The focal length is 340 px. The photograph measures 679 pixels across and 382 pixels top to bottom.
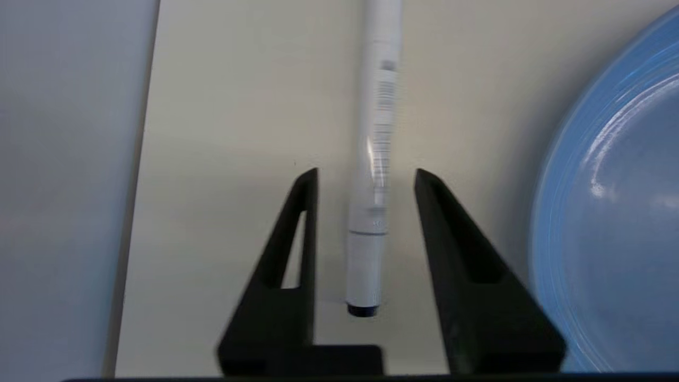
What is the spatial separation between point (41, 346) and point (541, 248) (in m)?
0.255

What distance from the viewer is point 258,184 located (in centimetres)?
17.8

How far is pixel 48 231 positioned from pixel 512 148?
0.244 metres

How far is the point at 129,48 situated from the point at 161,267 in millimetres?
118

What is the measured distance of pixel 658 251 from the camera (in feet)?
0.487

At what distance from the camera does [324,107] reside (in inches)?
6.84

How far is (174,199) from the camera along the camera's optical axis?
0.602 ft

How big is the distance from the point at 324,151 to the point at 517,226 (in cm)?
10.0

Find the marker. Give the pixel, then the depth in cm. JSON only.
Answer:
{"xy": [374, 159], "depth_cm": 16.4}

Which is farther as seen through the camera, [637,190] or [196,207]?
[196,207]

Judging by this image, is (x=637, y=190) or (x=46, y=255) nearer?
(x=637, y=190)

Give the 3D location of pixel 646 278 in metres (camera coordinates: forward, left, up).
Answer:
(0.149, -0.133, -0.037)

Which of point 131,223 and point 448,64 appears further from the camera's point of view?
point 131,223

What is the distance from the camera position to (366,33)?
0.170 m

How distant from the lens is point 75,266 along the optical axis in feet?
0.599

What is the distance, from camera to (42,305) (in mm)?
183

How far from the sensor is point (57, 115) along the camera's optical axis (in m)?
0.180

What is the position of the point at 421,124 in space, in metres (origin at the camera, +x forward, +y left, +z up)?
(0.168, -0.038, 0.035)
